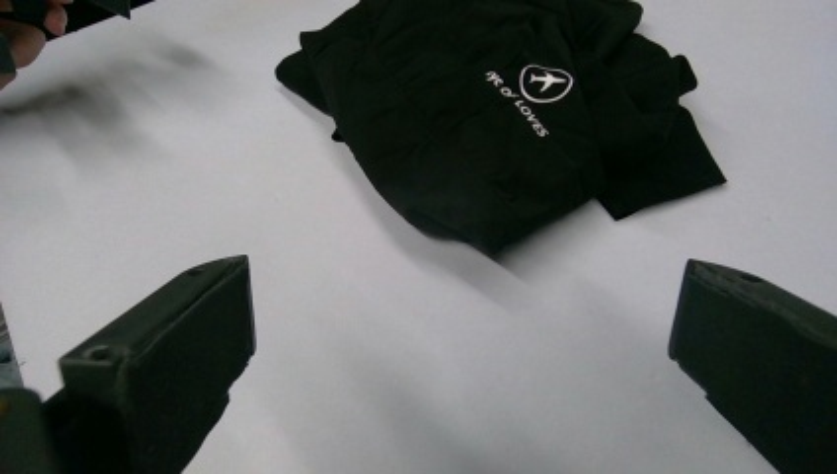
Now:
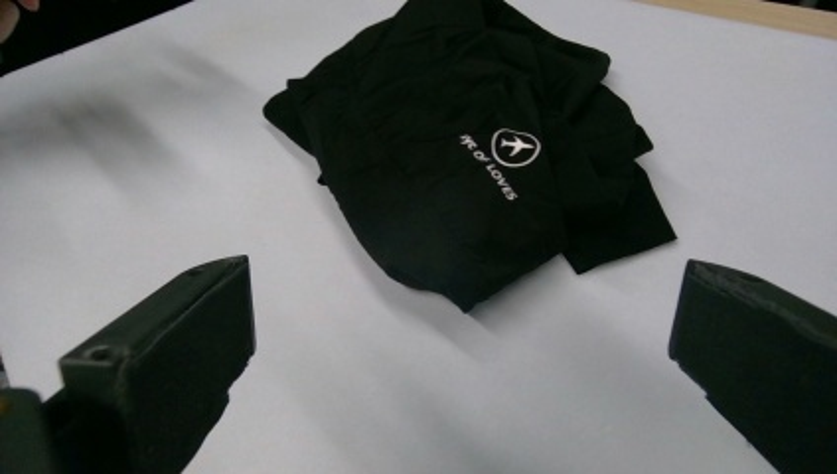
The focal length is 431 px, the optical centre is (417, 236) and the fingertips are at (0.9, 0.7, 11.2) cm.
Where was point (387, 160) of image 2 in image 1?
[406, 103]
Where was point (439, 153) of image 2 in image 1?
[462, 92]
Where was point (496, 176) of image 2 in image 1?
[525, 112]
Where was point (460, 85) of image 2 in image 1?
[484, 26]
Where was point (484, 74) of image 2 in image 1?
[509, 14]
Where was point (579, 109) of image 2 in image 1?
[612, 53]
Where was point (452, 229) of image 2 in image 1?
[478, 167]
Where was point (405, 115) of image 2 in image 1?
[425, 58]
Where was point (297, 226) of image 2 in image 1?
[310, 180]
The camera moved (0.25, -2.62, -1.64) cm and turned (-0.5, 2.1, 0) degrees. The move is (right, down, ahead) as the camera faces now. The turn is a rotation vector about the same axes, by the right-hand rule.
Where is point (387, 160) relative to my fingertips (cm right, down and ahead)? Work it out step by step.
In image 1: (406, 103)
Lens distortion: small
Corrected for the turn = (406, 103) rotated by (0.5, -2.1, 0) degrees = (390, 99)
Parallax in y = 99 - 160 = -61 px
Pixels from centre = 99 - 236 = -137 px
Depth = (focal length * move down - pixels from centre * move ahead) / parallax = (431 * (-2.62) - (-137) * (-1.64)) / (-61) = (-1129.22 - 224.68) / (-61) = -1353.9 / (-61) = 22.2 cm
Right of the camera = (x - centre x) * depth / focal length = (387 - 417) * 22.2 / 431 = -1.5 cm
Down from the camera = (y - centre y) * depth / focal length = (160 - 236) * 22.2 / 431 = -3.9 cm
Offset = (right, down, depth) - fingertips = (-1.5, -3.9, 22.2) - (0.9, 0.7, 11.2) = (-2.4, -4.6, 11.0) cm
Between the fingers? no
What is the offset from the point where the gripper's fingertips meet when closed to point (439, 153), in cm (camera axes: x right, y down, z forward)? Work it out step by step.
In image 1: (462, 92)
Lens distortion: small
Corrected for the turn = (462, 92) rotated by (0.5, -2.1, 0) degrees = (446, 88)
Parallax in y = 88 - 153 = -65 px
Pixels from centre = 88 - 236 = -148 px
Depth = (focal length * move down - pixels from centre * move ahead) / parallax = (431 * (-2.62) - (-148) * (-1.64)) / (-65) = (-1129.22 - 242.72) / (-65) = -1371.94 / (-65) = 21.1 cm
Right of the camera = (x - centre x) * depth / focal length = (439 - 417) * 21.1 / 431 = 1.1 cm
Down from the camera = (y - centre y) * depth / focal length = (153 - 236) * 21.1 / 431 = -4.1 cm
Offset = (right, down, depth) - fingertips = (1.1, -4.1, 21.1) - (0.9, 0.7, 11.2) = (0.2, -4.8, 9.9) cm
Between the fingers? no
